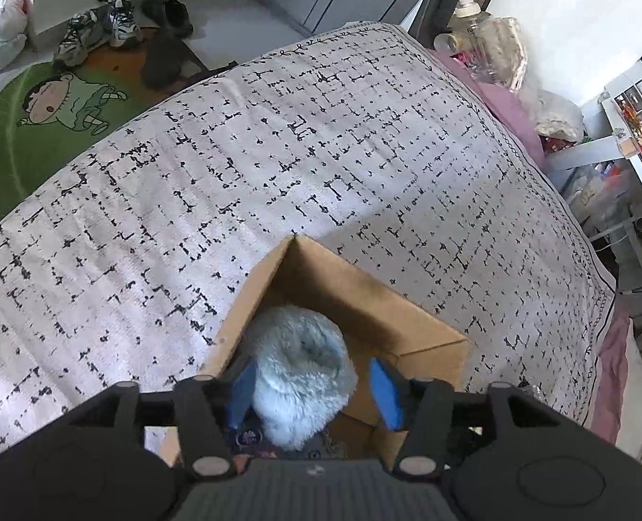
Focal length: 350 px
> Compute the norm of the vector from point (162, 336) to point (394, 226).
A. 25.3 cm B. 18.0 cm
A
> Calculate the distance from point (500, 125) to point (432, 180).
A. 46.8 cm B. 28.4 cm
B
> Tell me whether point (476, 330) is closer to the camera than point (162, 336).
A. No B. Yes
A
